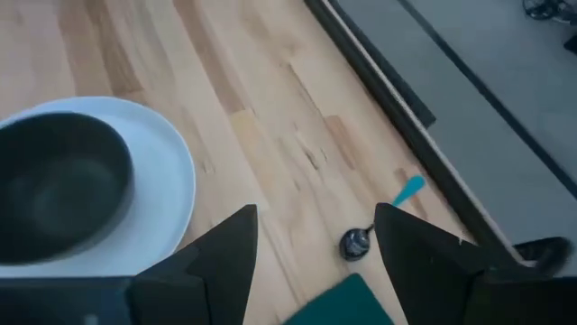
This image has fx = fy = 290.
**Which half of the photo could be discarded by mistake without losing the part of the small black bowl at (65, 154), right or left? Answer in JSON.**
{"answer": "right"}

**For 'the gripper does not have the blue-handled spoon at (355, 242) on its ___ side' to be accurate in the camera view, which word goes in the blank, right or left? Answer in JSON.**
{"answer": "left"}

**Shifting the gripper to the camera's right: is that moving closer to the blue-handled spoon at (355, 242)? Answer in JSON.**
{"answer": "yes"}

